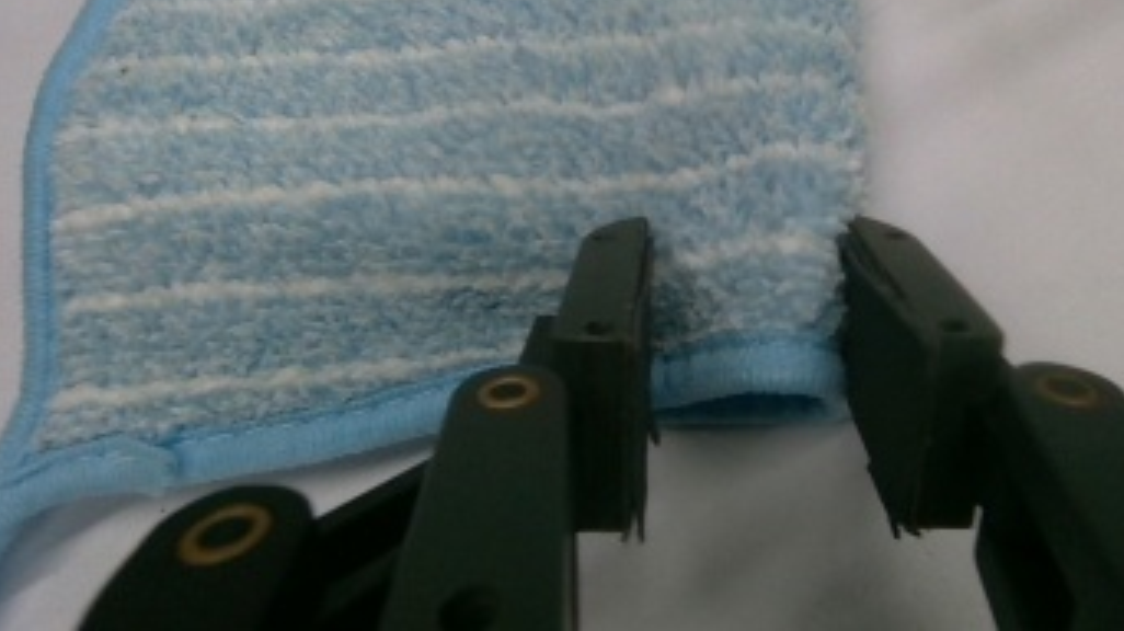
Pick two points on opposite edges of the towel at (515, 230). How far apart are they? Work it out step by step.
Actual span ≈ 12.0 cm
Endpoints: (24, 230), (839, 230)
Apparent span = 839 - 24 = 815 px
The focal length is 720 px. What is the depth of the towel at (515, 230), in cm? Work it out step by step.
Distance from the camera = focal length × actual span / apparent span = 720 × 12.0 / 815 = 10.6 cm
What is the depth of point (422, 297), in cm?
10.1
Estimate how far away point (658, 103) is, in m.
0.102
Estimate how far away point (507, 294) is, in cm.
10.0
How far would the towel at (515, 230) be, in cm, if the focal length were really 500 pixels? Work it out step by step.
Distance from the camera = focal length × actual span / apparent span = 500 × 12.0 / 815 = 7.4 cm
